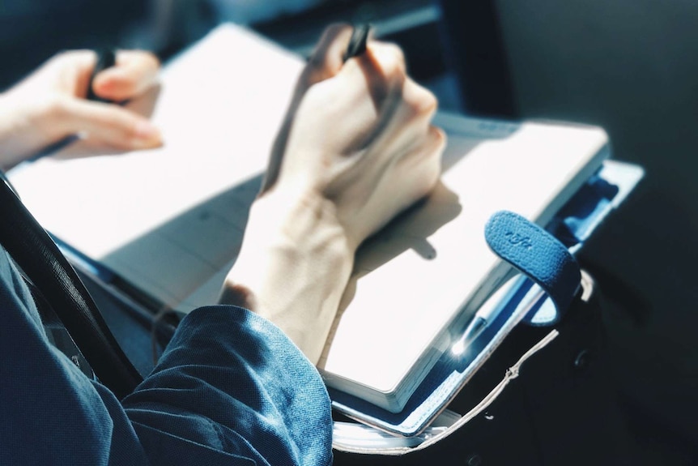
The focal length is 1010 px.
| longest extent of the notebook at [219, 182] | 27.0 cm. |
